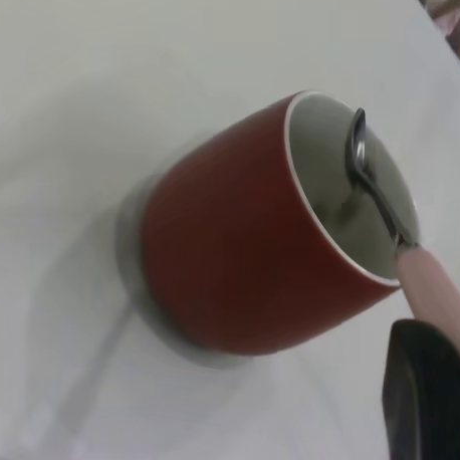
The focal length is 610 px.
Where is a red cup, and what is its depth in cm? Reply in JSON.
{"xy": [256, 263], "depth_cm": 21.5}
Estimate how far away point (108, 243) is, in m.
0.258
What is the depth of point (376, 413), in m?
0.335
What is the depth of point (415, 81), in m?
0.594
